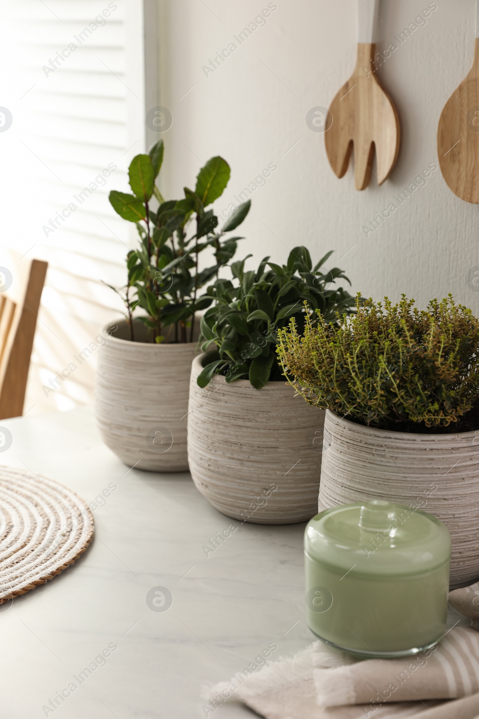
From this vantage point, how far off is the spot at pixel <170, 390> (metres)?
1.115m
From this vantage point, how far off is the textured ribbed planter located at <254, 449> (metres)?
0.988m
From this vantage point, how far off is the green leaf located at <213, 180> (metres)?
1.123m
